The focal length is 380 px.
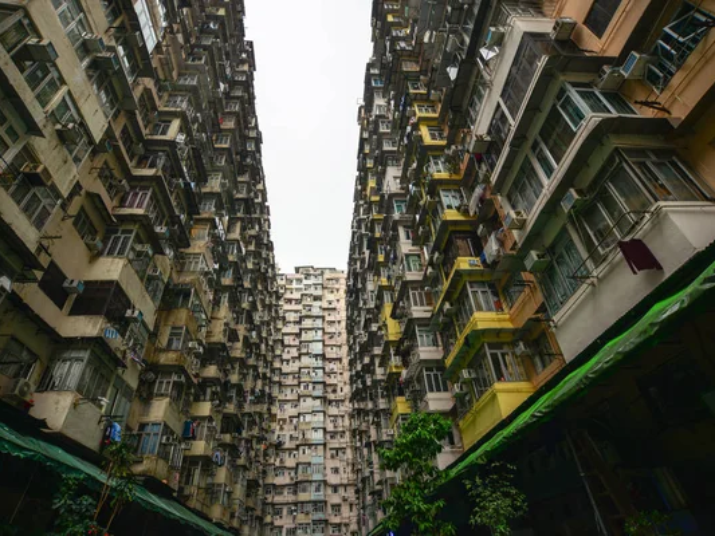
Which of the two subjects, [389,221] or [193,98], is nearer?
[193,98]

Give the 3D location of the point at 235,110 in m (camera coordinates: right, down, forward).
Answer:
(-11.20, -14.41, 34.26)

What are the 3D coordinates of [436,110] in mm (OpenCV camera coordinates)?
(5405, -10838, 26200)

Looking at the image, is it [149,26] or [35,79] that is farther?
[149,26]

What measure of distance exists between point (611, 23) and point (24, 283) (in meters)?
19.8

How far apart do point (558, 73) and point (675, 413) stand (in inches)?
380

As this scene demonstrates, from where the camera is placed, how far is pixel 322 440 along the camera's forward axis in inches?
2080

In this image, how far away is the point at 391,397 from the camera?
3137cm

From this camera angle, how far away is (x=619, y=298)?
31.1 ft

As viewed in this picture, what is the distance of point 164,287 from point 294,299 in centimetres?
5103

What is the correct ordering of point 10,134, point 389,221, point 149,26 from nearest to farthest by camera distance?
point 10,134 → point 149,26 → point 389,221

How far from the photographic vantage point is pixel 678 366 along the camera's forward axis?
26.8 ft

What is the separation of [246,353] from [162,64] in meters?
23.3

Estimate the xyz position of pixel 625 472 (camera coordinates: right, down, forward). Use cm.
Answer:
(615, 470, 889)

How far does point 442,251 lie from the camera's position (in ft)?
69.2

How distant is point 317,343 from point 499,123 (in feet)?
173

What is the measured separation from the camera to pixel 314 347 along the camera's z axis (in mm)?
62709

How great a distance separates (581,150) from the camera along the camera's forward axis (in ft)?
33.9

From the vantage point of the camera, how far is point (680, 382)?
8.08 m

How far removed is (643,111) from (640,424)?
7.97 m

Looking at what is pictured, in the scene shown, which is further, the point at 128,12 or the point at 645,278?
the point at 128,12

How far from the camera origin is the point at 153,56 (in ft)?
72.9

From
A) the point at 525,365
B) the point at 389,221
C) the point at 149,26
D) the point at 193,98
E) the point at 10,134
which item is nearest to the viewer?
the point at 10,134
